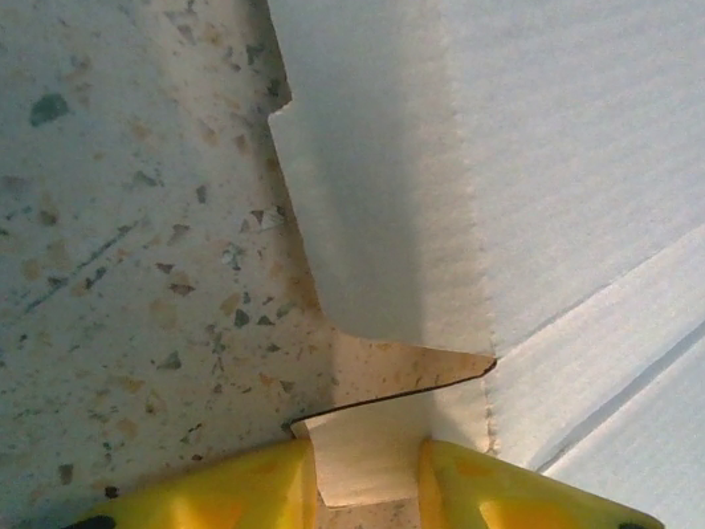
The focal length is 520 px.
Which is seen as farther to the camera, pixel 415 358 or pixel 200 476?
pixel 415 358

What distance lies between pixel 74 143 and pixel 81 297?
1.9 centimetres

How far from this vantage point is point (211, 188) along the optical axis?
2.88 inches

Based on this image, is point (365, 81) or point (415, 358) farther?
point (415, 358)

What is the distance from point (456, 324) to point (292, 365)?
2.8cm

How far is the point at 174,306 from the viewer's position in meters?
0.07

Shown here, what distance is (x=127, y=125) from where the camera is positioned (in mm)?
65

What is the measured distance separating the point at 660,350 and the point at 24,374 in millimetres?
174

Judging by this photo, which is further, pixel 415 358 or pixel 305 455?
pixel 415 358

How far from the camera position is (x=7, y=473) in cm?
6.5

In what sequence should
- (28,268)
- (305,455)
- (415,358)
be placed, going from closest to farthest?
(28,268) → (305,455) → (415,358)

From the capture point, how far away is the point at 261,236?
79 millimetres

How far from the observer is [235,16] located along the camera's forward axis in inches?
2.77

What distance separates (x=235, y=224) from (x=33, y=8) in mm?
34

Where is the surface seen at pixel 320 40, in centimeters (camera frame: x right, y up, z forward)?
(-0.4, 3.0, 6.9)

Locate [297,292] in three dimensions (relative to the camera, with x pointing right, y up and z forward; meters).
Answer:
(-0.009, -0.005, 0.084)

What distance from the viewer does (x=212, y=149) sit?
7.2 cm

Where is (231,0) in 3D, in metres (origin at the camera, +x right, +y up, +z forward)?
(-0.016, 0.035, 0.070)

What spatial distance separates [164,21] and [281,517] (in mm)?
64

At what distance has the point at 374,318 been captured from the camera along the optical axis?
0.272ft

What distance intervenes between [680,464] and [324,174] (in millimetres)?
200

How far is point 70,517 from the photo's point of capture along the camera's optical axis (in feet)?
0.23

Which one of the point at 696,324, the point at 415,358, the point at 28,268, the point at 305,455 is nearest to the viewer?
the point at 28,268
